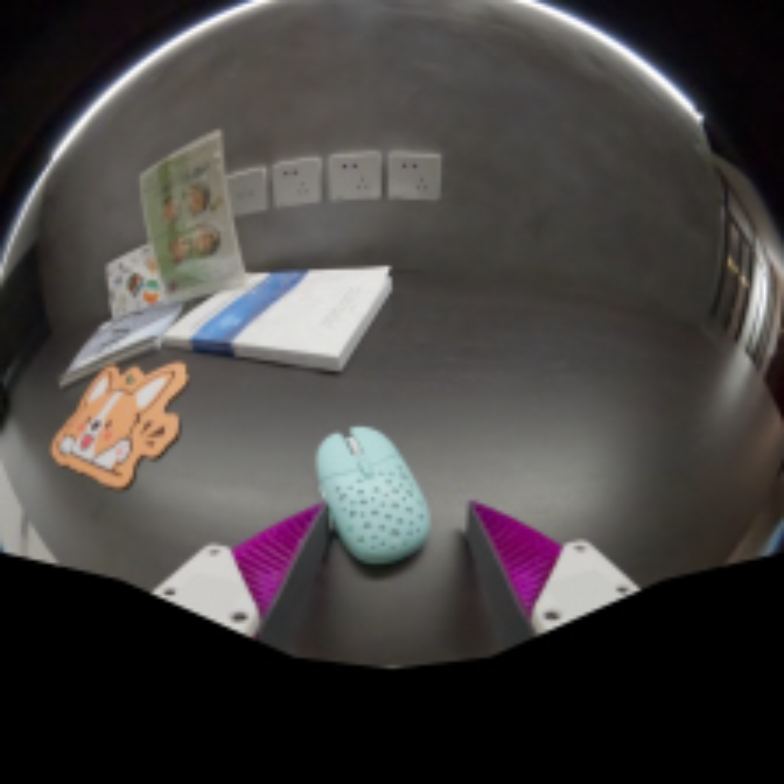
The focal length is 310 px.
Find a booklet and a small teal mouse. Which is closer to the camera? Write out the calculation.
Booklet: at (316, 320), depth ≈ 35.8 cm
Small teal mouse: at (379, 509), depth ≈ 15.6 cm
Comparison: 15.6 < 35.8
Closer to the camera: small teal mouse
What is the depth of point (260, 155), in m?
0.382
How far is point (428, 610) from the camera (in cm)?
14.5
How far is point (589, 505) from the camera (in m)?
0.190
